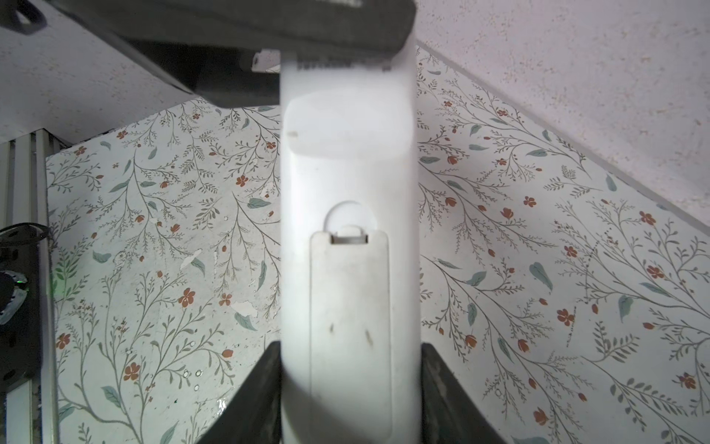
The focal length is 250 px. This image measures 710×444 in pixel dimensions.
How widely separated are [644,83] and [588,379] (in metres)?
0.371

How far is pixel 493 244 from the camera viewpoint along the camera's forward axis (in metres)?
0.314

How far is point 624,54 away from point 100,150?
801 mm

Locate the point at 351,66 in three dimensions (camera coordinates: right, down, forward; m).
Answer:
(0.000, -0.045, 0.080)

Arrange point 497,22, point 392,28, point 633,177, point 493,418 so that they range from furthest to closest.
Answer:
point 497,22 > point 633,177 > point 493,418 > point 392,28

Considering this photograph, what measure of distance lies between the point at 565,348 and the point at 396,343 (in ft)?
0.949

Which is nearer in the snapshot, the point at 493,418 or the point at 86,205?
the point at 493,418

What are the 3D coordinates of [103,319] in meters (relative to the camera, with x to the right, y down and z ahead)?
(-0.281, 0.109, 0.280)

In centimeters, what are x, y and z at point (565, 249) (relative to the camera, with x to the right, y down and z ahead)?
(26.6, 3.9, 30.9)

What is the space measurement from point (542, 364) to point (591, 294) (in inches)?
4.04

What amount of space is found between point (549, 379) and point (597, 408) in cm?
4.2

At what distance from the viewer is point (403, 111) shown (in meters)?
0.080

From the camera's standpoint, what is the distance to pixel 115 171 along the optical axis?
0.387 meters

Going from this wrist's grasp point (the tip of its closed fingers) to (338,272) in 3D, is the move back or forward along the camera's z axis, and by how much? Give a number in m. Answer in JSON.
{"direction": "back", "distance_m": 0.018}

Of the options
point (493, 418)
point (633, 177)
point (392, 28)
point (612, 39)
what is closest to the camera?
point (392, 28)

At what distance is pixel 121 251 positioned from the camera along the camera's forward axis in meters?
0.320

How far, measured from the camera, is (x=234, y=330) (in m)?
0.271

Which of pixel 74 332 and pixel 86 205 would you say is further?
pixel 86 205

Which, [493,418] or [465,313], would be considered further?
[465,313]

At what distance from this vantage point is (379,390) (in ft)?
0.245

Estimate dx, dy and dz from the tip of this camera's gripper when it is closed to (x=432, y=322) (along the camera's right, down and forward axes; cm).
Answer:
(8.8, 5.9, 17.7)

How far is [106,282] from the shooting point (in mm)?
300

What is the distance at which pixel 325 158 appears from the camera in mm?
79

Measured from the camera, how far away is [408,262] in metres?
0.078

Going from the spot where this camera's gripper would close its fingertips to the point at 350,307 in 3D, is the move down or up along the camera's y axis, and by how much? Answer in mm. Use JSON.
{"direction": "up", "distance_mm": 24}

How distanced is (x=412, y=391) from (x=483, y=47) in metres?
0.590

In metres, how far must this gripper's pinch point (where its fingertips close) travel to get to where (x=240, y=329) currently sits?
0.225
